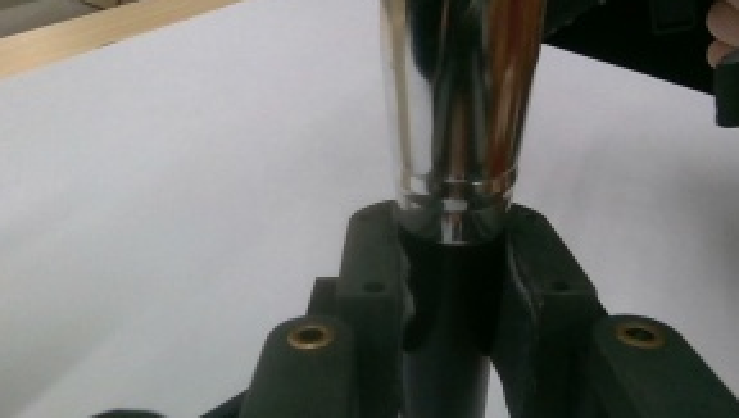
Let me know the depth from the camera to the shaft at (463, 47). ~66 mm
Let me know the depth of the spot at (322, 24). ~502 mm
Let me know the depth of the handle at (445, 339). ~90 mm
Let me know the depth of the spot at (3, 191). ~283 mm
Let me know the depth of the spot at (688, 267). ~296 mm
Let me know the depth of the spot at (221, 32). ~466 mm
